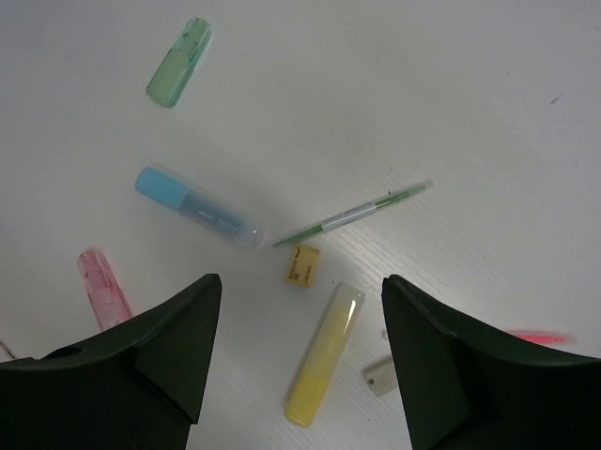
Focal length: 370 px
What's the 3D distance point (x=429, y=352) to point (x=155, y=299)?
[A] 1192 millimeters
[B] 577 millimeters
[C] 279 millimeters
[D] 135 millimeters
[C]
How far into the scene is point (x=538, y=323), counting from the camera?
[A] 656 millimeters
[B] 444 millimeters
[C] 300 millimeters
[D] 203 millimeters
[C]
Please report the distance between the lens and point (x=27, y=180).
[A] 198 millimeters
[B] 336 millimeters
[B]
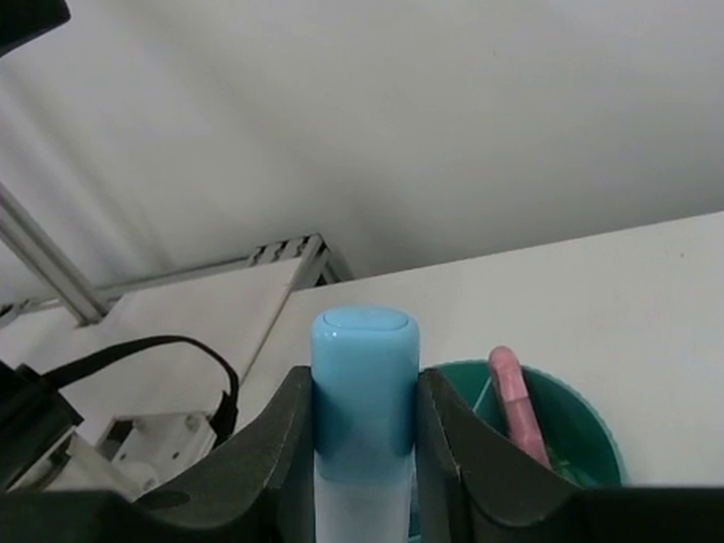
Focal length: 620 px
What's the 3D distance point (x=517, y=198) to point (x=363, y=361)?
[A] 170 millimeters
[B] 480 millimeters
[C] 285 millimeters
[B]
How far into the scene is point (x=266, y=278), counting from the camera?
[A] 637 millimeters
[B] 1009 millimeters
[A]
Please report the distance between the lens and point (x=517, y=198).
[A] 410 millimeters
[B] 822 millimeters
[C] 580 millimeters
[C]
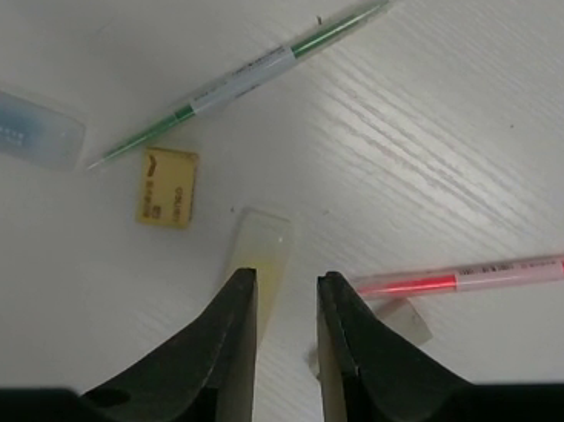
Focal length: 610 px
What's the 3D distance point (x=269, y=32) to point (x=386, y=174)?
[A] 50 millimeters
[B] 79 millimeters
[C] 125 millimeters
[D] 32 millimeters
[B]
How far into the scene is point (x=549, y=141), counting from the camera?
[A] 262 millimeters
[B] 165 millimeters
[A]
Please report the distance between the lens and point (x=269, y=32).
[A] 534 millimeters
[B] 122 millimeters
[C] 58 millimeters
[D] 255 millimeters
[D]
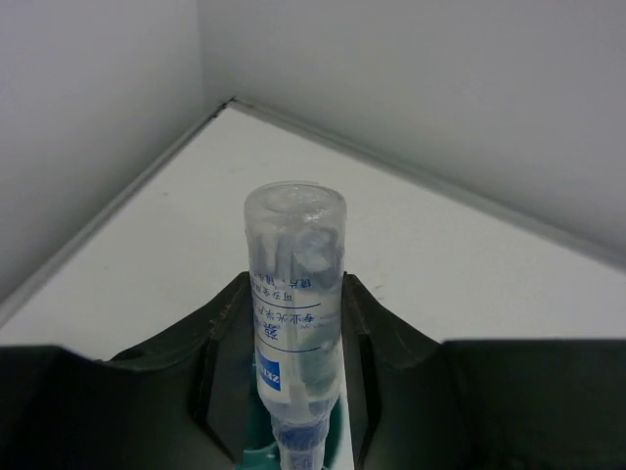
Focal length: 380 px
What's the 3D distance point (x=284, y=101) to point (x=238, y=26)?
[A] 48 millimeters
[B] 80 millimeters
[C] 135 millimeters
[C]
How far into the scene is point (x=232, y=150), counting from the camera?
[A] 281 millimeters
[B] 1328 millimeters
[C] 129 millimeters
[D] 611 millimeters
[D]
Please report the distance between the lens and point (x=221, y=274).
[A] 805 millimeters
[B] 476 millimeters
[C] 282 millimeters
[B]
